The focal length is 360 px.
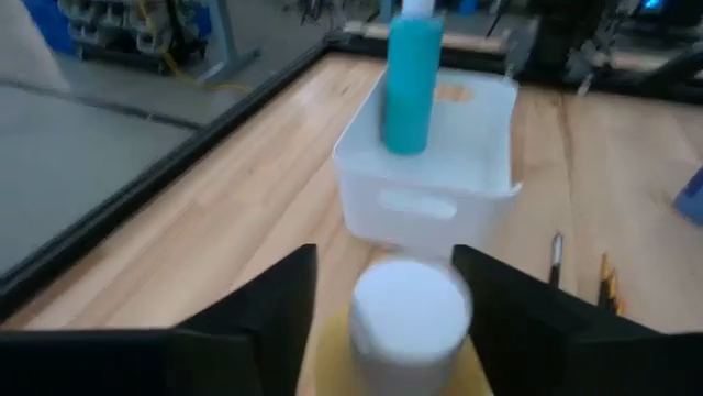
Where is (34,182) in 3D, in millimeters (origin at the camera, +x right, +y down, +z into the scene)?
(-1543, -93, 1696)

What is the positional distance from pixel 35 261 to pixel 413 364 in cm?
33.1

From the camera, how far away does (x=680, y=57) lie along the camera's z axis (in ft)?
1.586

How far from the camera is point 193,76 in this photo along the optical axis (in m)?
2.612

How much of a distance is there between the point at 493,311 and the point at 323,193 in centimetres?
28.6

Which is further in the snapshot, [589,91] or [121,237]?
[589,91]

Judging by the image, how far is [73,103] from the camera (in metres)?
2.293

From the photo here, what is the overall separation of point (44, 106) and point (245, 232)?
2.793m

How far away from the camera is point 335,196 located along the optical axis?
1.159ft

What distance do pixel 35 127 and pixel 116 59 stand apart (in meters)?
0.906

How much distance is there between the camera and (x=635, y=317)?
25.7 centimetres

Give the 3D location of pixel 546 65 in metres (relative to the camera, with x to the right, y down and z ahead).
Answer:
(0.291, -0.206, 0.535)

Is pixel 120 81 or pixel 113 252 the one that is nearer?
pixel 113 252

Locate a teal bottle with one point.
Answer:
[410,81]

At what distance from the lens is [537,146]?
0.421 metres

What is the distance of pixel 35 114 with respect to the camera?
2.178 meters

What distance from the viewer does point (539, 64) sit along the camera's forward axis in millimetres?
538

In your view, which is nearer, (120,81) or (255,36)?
(120,81)
